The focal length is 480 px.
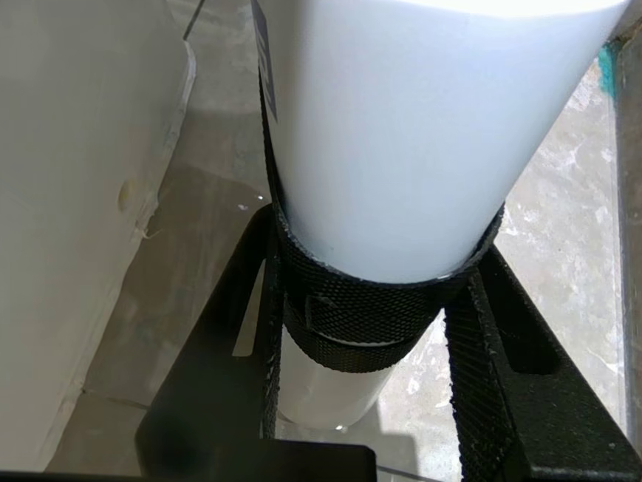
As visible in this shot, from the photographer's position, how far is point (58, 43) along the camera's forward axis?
0.166 m

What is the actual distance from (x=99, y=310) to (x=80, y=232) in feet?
0.175

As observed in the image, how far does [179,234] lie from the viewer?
278 mm

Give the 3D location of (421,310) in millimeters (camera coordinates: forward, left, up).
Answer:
(96, -20, -14)

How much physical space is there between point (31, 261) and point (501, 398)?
0.169 metres

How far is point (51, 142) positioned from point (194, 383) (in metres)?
0.139

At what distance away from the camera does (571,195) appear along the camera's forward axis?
1.127 feet

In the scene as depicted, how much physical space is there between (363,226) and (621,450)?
50mm

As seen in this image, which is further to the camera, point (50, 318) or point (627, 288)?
point (627, 288)

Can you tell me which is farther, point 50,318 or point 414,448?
point 414,448

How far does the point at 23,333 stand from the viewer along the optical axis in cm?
17.9

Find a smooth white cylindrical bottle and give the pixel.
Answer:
(405, 140)

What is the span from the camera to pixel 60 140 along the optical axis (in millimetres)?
180

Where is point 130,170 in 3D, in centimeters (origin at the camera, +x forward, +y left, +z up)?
(25.1, 10.0, 3.7)

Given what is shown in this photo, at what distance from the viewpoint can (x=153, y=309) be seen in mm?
257

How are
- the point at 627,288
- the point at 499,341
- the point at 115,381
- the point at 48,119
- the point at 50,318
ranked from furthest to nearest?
the point at 627,288 → the point at 115,381 → the point at 50,318 → the point at 48,119 → the point at 499,341

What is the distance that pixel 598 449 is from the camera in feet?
0.224

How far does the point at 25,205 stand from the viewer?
0.166 metres
